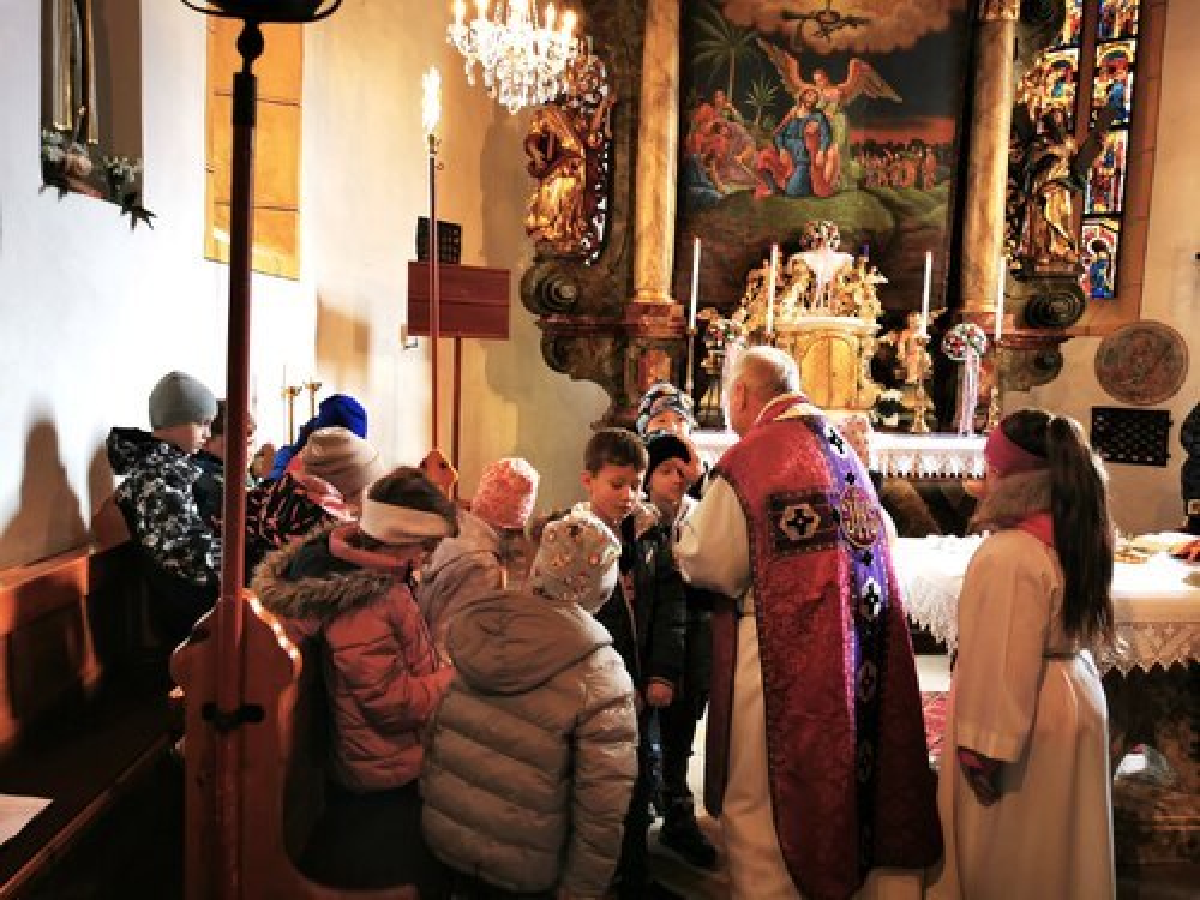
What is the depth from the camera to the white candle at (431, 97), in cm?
325.2
